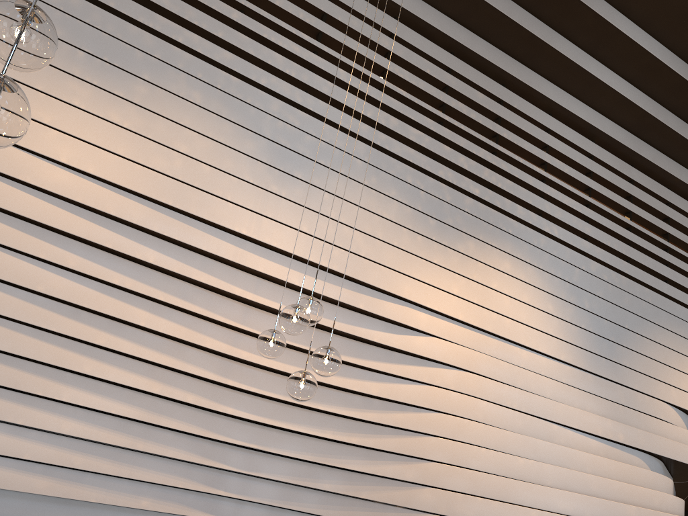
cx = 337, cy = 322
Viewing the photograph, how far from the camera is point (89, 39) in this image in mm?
3531

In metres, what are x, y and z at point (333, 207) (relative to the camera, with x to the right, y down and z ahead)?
(-0.02, -0.81, 4.17)

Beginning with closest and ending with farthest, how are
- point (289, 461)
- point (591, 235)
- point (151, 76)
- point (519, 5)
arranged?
point (151, 76)
point (289, 461)
point (519, 5)
point (591, 235)

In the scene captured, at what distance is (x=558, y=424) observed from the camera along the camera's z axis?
4.92 m

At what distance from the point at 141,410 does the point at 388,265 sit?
1.96 metres

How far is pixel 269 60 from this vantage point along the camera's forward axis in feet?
13.5

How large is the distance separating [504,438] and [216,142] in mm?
2983

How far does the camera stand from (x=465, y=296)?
182 inches

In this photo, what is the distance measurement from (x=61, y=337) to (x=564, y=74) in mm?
4733

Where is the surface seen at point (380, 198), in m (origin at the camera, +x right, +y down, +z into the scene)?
(0.32, -0.91, 4.38)

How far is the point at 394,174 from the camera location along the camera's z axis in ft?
14.7

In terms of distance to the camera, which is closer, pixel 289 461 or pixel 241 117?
pixel 241 117

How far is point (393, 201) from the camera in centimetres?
443

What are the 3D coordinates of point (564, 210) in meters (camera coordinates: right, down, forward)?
(2.05, -1.01, 5.35)

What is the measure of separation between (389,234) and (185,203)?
59.1 inches

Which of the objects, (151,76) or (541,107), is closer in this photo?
(151,76)

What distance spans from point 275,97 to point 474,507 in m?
3.22

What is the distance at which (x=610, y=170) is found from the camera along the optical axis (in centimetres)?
597

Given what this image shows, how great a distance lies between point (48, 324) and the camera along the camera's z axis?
11.0 feet

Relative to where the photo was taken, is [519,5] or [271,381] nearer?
[271,381]

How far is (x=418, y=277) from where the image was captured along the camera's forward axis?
443 cm

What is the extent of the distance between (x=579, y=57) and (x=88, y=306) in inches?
180

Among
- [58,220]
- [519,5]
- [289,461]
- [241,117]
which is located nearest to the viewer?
[58,220]
